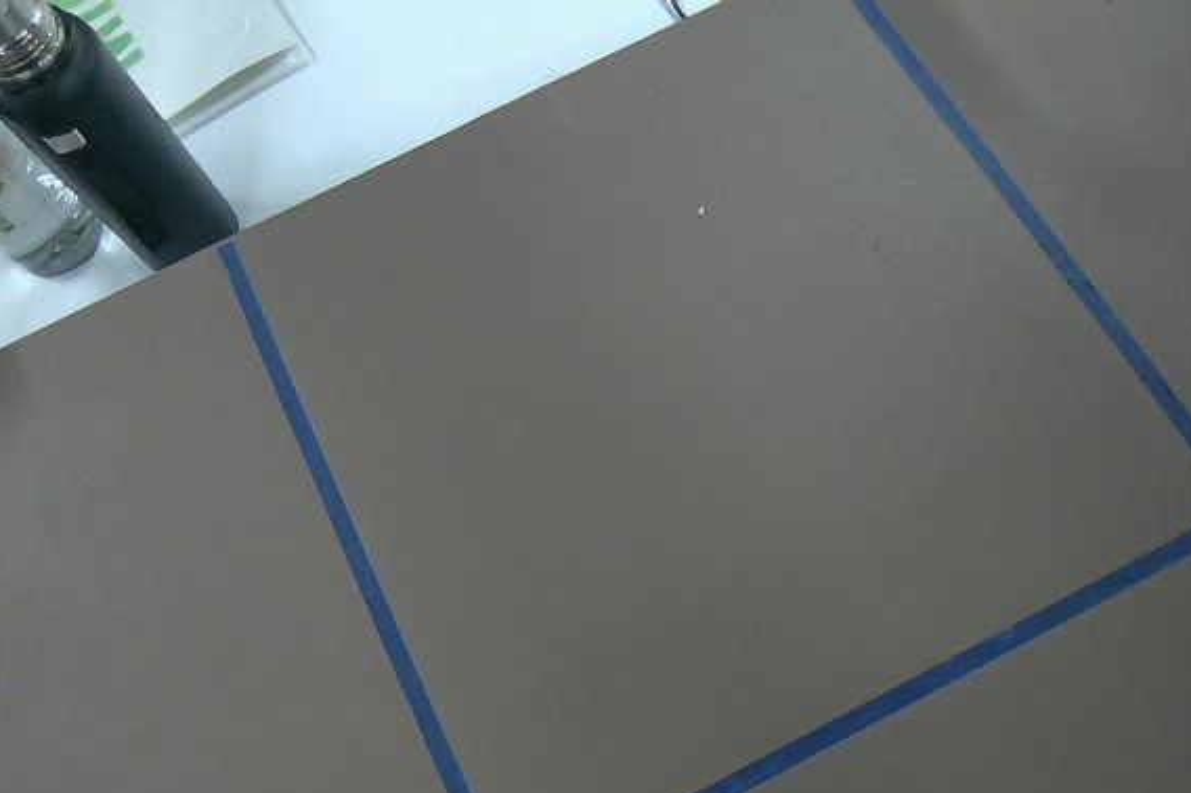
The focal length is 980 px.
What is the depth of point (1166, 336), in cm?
49.8
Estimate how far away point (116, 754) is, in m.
0.486
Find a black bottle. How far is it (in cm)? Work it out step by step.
Position in the image: (45, 72)
Edges: (42, 160), (127, 75)
Apparent span = √((127 − 42)² + (160 − 75)²) = 120 px
Actual span ≈ 6.7 cm
Depth = focal length × actual span / apparent span = 980 × 6.7 / 120 = 54.7 cm
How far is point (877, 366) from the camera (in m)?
0.509
